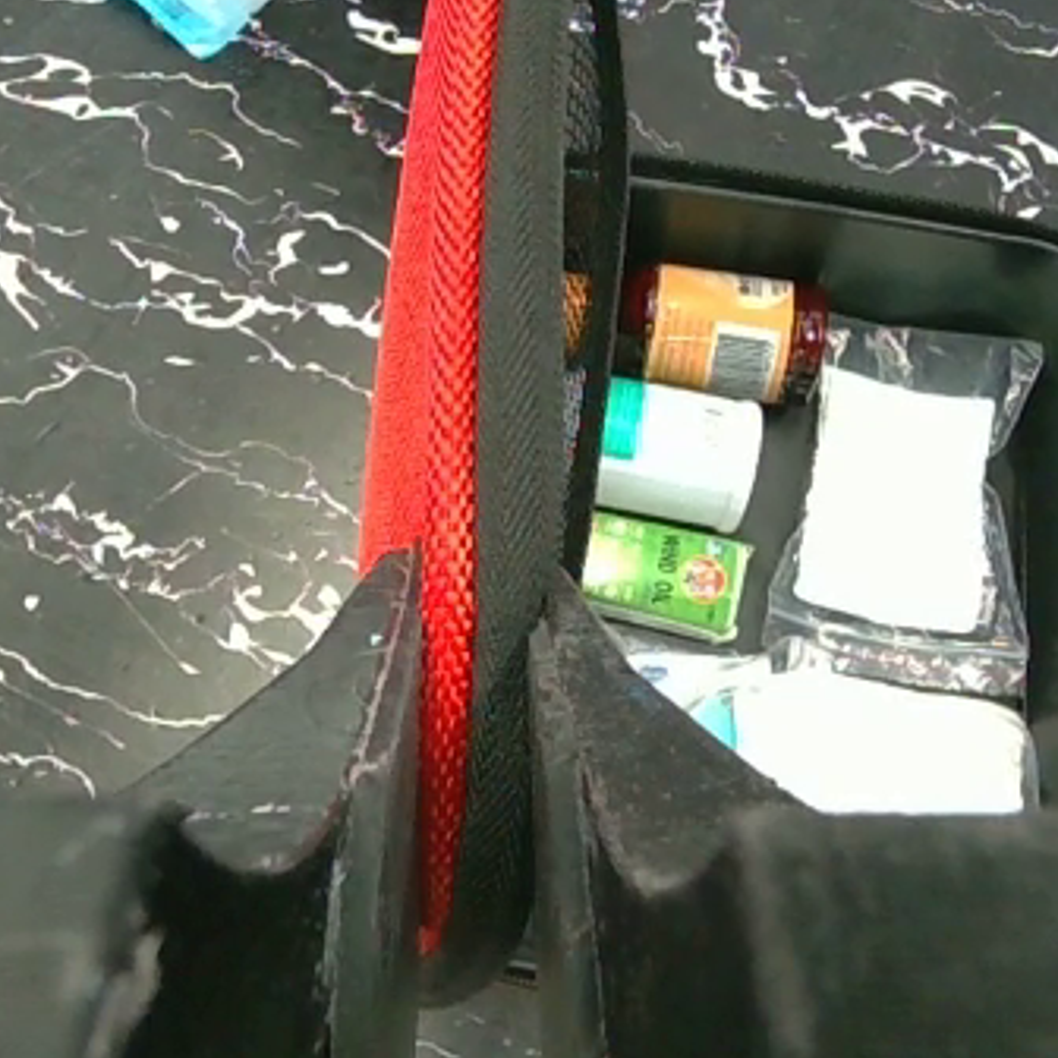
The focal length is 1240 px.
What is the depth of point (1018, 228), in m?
0.407
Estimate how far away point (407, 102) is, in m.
0.510
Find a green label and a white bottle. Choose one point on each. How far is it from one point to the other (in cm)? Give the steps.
Green label: at (659, 577), depth ≈ 41.1 cm
White bottle: at (681, 451), depth ≈ 40.7 cm
Gap across the image ≈ 4.2 cm
Depth gap = 41.1 − 40.7 = 0.4 cm
Total distance = √(gap across the image² + depth gap²) = √(4.2² + 0.4²) = 4.2 cm
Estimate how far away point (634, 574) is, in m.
0.411
